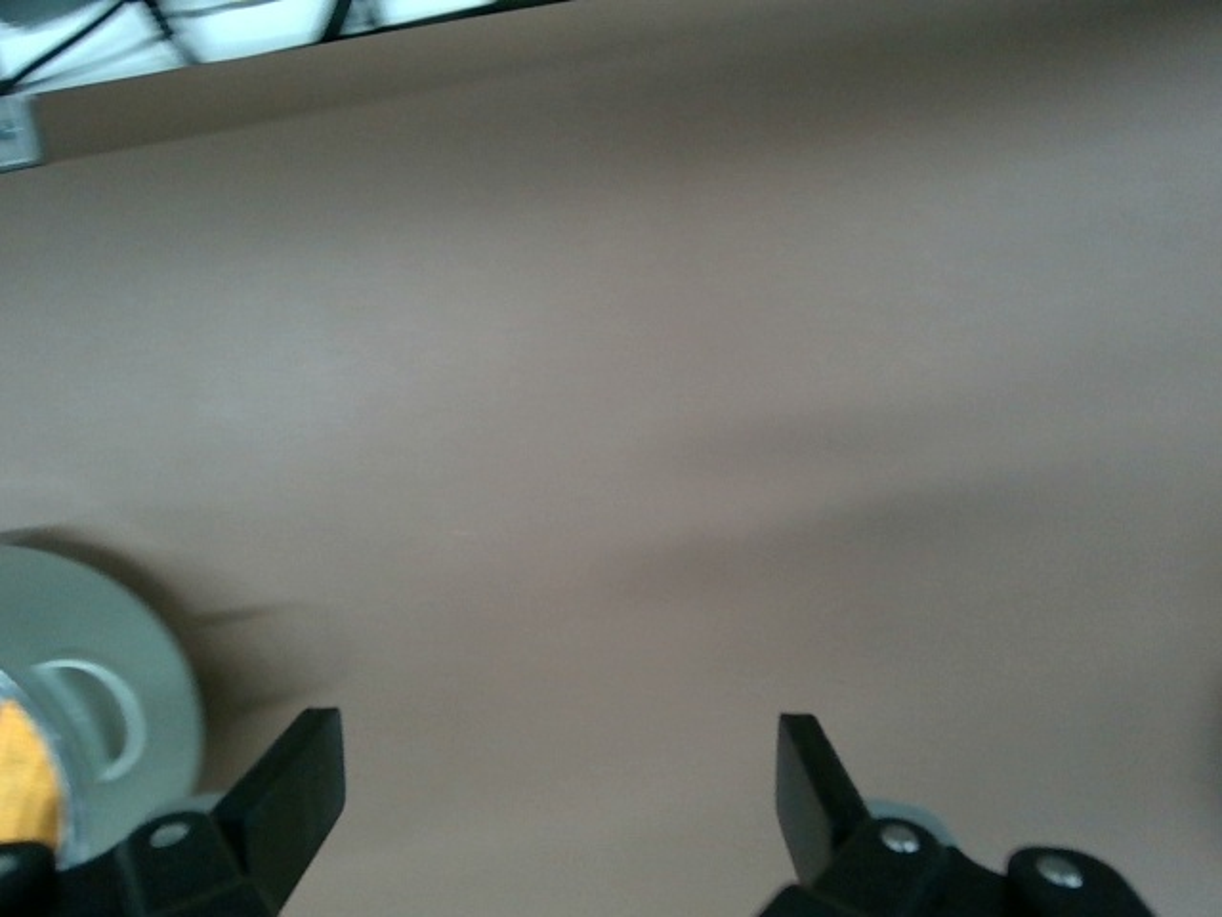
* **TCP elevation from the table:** 34 centimetres
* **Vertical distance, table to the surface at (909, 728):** 0 centimetres
